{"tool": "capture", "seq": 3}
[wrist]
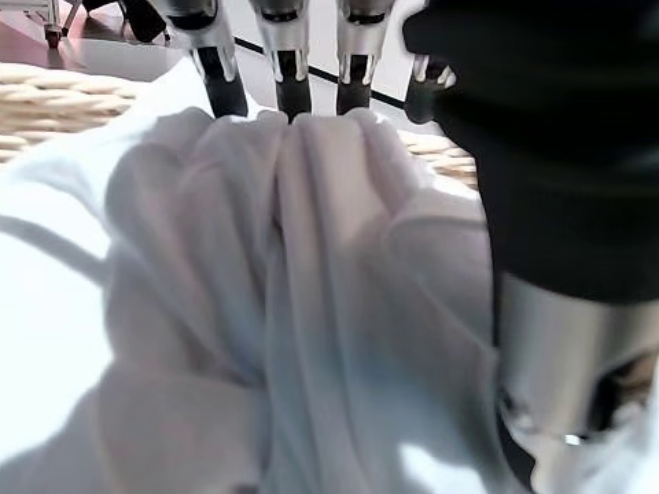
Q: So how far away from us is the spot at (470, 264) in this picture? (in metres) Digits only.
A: 0.104
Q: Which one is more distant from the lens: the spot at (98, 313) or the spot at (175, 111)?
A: spot at (175, 111)
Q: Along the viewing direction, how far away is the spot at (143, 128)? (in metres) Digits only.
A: 0.134
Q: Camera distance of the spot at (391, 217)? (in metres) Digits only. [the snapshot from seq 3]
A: 0.114
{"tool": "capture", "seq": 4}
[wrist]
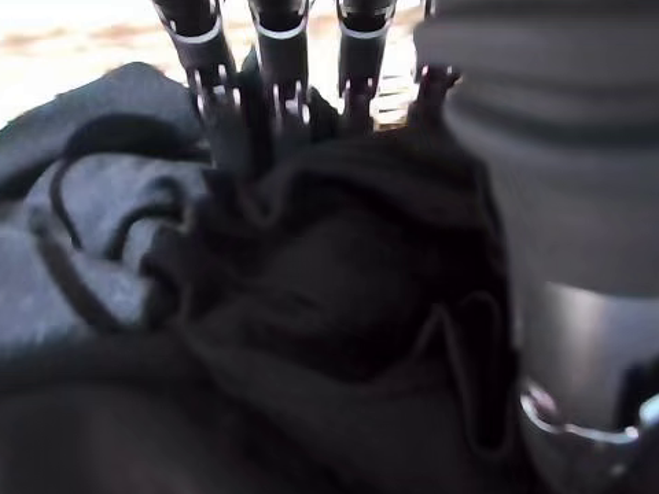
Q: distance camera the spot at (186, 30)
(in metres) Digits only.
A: 0.104
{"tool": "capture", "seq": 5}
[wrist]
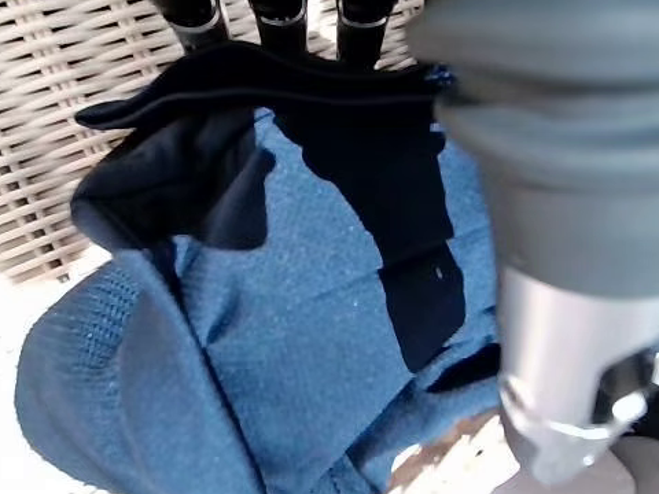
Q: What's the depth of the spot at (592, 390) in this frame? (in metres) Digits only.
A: 0.075
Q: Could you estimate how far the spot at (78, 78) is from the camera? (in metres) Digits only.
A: 0.187
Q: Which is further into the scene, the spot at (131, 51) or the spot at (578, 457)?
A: spot at (131, 51)
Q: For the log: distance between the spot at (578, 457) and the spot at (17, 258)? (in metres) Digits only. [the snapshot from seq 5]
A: 0.214
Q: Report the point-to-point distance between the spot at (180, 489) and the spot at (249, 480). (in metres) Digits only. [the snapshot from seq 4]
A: 0.016
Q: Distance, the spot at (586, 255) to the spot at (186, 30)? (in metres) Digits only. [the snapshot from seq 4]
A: 0.100
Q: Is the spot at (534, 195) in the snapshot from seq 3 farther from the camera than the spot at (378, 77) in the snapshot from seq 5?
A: No.
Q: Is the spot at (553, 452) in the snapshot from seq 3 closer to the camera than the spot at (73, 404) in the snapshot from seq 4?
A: Yes.
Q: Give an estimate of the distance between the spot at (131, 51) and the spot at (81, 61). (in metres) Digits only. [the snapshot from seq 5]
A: 0.022
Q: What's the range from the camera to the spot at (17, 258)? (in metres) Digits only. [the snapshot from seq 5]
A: 0.184
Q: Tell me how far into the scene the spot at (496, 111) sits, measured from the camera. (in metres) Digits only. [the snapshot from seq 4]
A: 0.064
